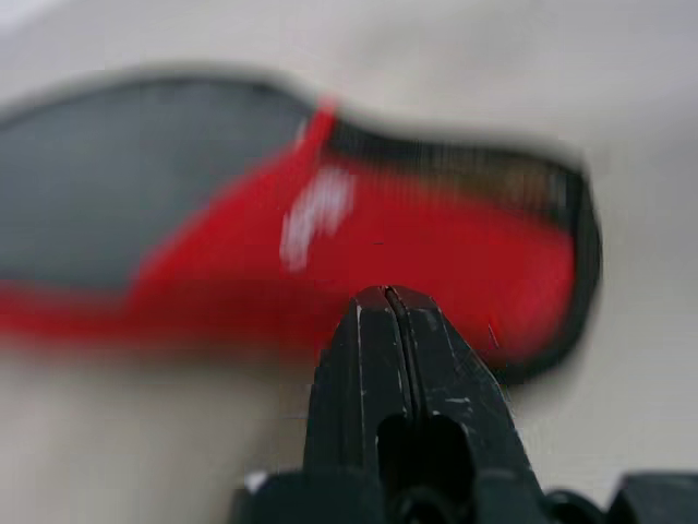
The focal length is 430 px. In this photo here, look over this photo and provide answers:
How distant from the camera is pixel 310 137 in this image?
0.610 ft

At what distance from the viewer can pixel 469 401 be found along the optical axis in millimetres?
61

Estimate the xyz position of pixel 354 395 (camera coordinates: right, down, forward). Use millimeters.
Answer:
(1, 18, 61)

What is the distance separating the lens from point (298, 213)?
14.6 centimetres

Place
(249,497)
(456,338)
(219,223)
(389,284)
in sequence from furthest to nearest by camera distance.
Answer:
(219,223)
(389,284)
(456,338)
(249,497)

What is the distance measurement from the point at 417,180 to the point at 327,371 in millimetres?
108

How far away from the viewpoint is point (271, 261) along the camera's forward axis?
131 millimetres

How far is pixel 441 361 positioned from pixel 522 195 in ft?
0.343

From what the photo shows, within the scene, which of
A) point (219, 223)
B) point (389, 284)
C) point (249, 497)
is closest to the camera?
point (249, 497)

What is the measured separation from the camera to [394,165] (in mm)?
170

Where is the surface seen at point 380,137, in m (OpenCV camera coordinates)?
(0.014, -0.055, 0.187)

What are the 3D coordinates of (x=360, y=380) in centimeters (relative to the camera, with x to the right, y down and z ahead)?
(0.2, 1.7, 6.2)

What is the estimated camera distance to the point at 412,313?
0.246 ft

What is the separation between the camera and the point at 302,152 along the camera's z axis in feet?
0.581

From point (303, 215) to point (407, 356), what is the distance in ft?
0.287

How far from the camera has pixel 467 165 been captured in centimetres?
16.8

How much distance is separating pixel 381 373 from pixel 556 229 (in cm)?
10.1

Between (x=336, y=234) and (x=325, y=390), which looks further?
(x=336, y=234)

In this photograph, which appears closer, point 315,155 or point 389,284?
point 389,284

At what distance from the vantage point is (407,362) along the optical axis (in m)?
0.065

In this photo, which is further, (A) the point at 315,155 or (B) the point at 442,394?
(A) the point at 315,155

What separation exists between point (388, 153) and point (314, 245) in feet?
0.214
